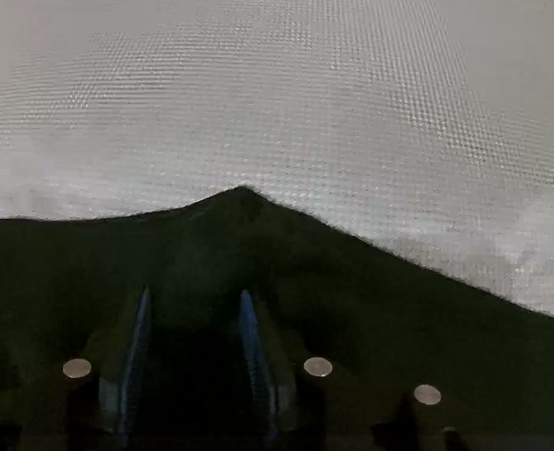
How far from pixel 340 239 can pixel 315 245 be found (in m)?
0.01

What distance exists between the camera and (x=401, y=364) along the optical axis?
4.58 inches

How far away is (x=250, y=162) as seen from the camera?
0.519ft

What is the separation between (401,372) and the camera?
0.12m

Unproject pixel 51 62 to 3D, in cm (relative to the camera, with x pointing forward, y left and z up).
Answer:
(18.2, 13.5, 10.2)

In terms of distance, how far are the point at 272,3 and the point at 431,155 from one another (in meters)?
0.13

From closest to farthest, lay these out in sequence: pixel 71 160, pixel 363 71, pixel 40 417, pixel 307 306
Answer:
pixel 40 417 < pixel 307 306 < pixel 71 160 < pixel 363 71

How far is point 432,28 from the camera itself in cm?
20.1

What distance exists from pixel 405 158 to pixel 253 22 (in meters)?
0.12

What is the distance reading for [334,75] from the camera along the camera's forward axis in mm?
179

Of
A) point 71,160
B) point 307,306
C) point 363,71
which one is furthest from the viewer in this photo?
point 363,71

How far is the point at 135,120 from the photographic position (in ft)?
0.54

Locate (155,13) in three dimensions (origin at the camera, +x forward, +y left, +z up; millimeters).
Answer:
(198, 71, 134)

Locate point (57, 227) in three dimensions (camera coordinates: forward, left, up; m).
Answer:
(0.129, 0.087, -0.002)

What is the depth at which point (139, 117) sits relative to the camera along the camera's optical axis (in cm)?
16.6

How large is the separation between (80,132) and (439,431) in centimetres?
18.7

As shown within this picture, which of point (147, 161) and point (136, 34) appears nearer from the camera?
point (147, 161)

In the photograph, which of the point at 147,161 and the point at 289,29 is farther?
the point at 289,29

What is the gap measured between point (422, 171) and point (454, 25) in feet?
0.42

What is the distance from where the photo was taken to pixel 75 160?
0.16m

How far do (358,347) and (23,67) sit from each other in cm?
24.3

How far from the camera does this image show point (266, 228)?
12.8 centimetres

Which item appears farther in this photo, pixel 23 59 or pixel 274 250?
pixel 23 59
